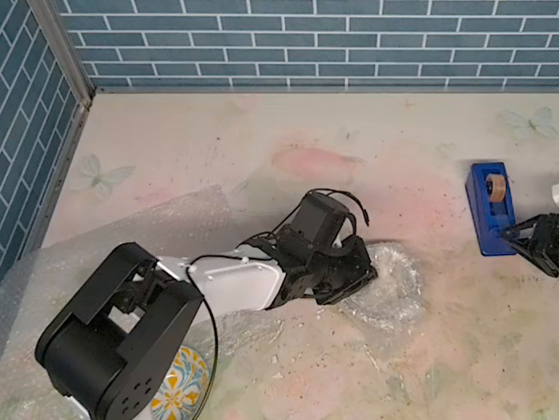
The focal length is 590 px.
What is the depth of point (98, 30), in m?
1.16
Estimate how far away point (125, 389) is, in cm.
46.4
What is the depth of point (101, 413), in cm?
46.5
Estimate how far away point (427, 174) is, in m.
1.10
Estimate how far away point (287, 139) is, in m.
1.15
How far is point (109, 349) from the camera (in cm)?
48.2
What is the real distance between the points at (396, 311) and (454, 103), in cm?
52.0
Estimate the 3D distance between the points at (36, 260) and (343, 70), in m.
0.67
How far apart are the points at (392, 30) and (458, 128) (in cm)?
23.6
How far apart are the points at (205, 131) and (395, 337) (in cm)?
56.7
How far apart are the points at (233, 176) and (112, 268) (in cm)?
59.0
